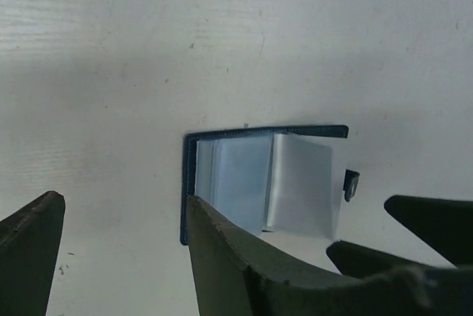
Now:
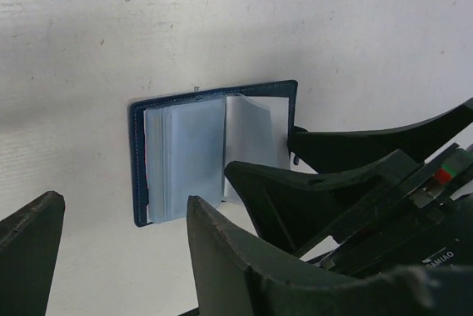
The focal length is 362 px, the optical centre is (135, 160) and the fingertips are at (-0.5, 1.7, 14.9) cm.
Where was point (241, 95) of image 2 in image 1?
[291, 133]
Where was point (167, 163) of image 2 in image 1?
[214, 189]
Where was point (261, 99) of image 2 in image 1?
[315, 138]
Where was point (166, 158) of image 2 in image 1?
[213, 184]
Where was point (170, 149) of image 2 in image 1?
[217, 177]
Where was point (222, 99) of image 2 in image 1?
[269, 136]
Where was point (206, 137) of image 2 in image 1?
[251, 169]
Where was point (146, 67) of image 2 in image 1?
[203, 104]
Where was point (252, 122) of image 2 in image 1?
[303, 158]
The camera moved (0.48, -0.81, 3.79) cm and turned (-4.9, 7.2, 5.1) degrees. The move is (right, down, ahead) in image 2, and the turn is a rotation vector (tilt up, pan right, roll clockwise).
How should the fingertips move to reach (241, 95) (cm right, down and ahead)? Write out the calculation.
Same point in image 1: (291, 133)
Lens distortion: small
Corrected for the turn = (291, 133) rotated by (4.9, -7.2, -5.1) degrees = (237, 92)
Parallax in x = 237 − 241 = -4 px, too small to triangulate
Depth ≈ 29.5 cm
Right of the camera = (x − centre x) × depth ÷ focal length = (241 − 135) × 29.5 ÷ 362 = 8.6 cm
Down from the camera = (y − centre y) × depth ÷ focal length = (95 − 160) × 29.5 ÷ 362 = -5.3 cm
From the fingertips = (right, down, depth) − fingertips = (8.6, -5.3, 29.5) − (-0.5, 1.7, 14.9) = (9.1, -7.0, 14.6) cm
Would the fingertips close on that exact spot? no
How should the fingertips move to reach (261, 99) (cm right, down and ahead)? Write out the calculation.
Same point in image 1: (315, 138)
Lens distortion: small
Corrected for the turn = (315, 138) rotated by (4.9, -7.2, -5.1) degrees = (259, 95)
Parallax in y = 95 − 99 = -4 px, too small to triangulate
Depth ≈ 29.6 cm
Right of the camera = (x − centre x) × depth ÷ focal length = (261 − 135) × 29.6 ÷ 362 = 10.3 cm
Down from the camera = (y − centre y) × depth ÷ focal length = (99 − 160) × 29.6 ÷ 362 = -5.0 cm
From the fingertips = (right, down, depth) − fingertips = (10.3, -5.0, 29.6) − (-0.5, 1.7, 14.9) = (10.8, -6.7, 14.7) cm
Would the fingertips close on that exact spot? no
